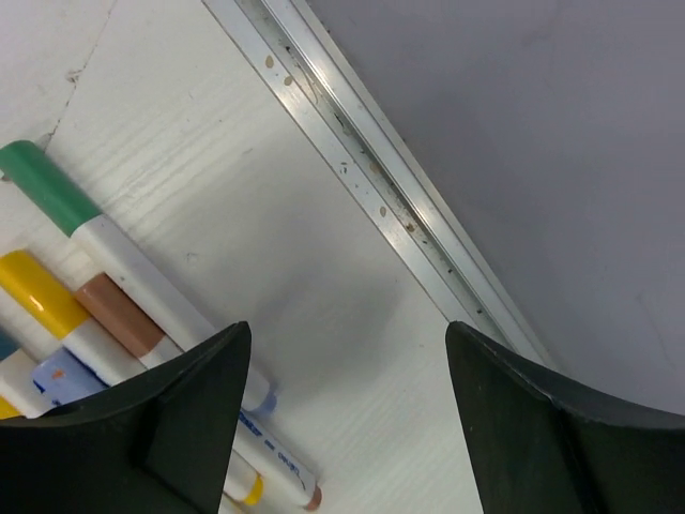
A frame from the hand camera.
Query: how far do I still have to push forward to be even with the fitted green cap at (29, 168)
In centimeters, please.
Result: 2.3 cm ahead.
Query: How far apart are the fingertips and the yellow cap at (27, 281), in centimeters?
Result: The yellow cap at (27, 281) is 10.3 cm away.
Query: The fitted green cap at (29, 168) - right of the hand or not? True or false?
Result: false
